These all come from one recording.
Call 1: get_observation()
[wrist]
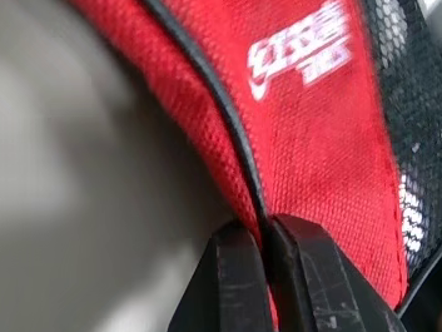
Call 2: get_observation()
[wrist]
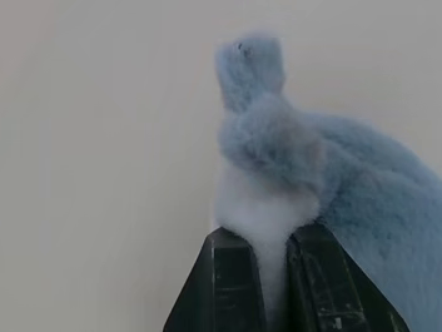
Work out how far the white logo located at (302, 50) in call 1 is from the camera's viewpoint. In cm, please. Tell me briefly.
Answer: It's about 12.5cm away.
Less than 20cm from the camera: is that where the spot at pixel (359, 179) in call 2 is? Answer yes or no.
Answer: yes
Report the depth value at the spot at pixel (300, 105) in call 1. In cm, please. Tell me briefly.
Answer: The spot at pixel (300, 105) in call 1 sits about 12.1cm away.
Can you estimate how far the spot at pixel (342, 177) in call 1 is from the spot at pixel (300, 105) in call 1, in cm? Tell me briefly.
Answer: I'd say 2.4cm.
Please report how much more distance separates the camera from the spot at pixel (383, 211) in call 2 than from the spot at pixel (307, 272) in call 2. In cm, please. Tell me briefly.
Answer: Approximately 2.1cm.
